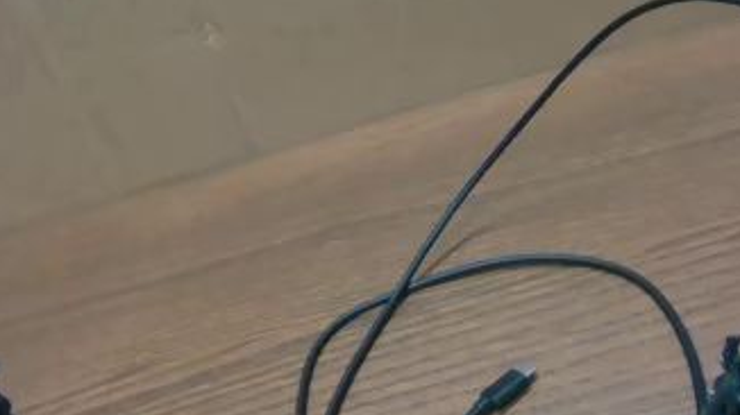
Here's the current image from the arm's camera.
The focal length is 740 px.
> Checking: how far is the spot at pixel (98, 305) from my camera right now?
(a) 0.529 m
(b) 0.361 m
(c) 0.246 m
a
> What margin of depth does the spot at pixel (305, 168) have over the spot at pixel (691, 323)?
(a) 0.482 m
(b) 0.261 m
b
> Depth estimate for the spot at pixel (509, 212), please.
(a) 4.370 m
(b) 0.456 m
(c) 2.057 m
(d) 0.968 m
b
> I'd like to know which is nearer the camera: the spot at pixel (348, 130) or the spot at pixel (666, 87).
(a) the spot at pixel (348, 130)
(b) the spot at pixel (666, 87)
b
